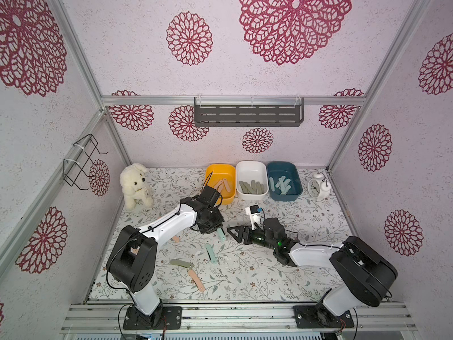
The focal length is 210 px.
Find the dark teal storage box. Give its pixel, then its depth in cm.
(276, 170), 119.0 cm
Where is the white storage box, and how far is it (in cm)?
(250, 178), 117.1 cm
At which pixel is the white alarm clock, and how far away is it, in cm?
(319, 187), 101.7 cm
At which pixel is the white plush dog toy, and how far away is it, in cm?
(136, 190), 96.5 cm
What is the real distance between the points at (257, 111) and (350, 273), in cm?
73.1
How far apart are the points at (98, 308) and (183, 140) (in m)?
0.828
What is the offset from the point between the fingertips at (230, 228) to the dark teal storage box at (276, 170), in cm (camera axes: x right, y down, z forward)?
27.2, -26.6, 33.4
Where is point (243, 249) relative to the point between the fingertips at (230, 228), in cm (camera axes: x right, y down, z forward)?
6.0, 10.7, 7.1
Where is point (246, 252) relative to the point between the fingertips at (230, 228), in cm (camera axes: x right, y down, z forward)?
7.3, 11.6, 6.2
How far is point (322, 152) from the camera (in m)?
1.199
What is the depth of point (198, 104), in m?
0.945
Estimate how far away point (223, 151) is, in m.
1.201
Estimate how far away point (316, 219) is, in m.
1.019
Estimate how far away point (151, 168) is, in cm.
124.6
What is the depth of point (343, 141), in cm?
111.4
